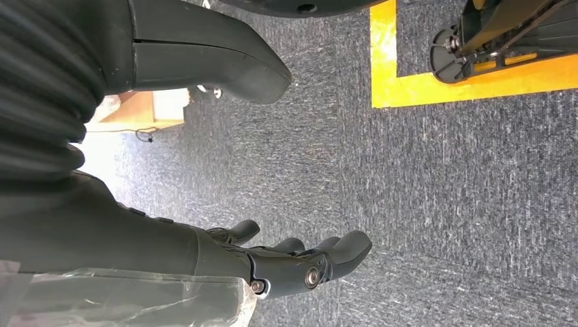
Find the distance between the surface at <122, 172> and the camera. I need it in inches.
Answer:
~105.7 in
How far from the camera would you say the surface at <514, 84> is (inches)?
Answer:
~20.1 in
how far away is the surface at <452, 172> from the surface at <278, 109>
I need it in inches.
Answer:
~22.7 in
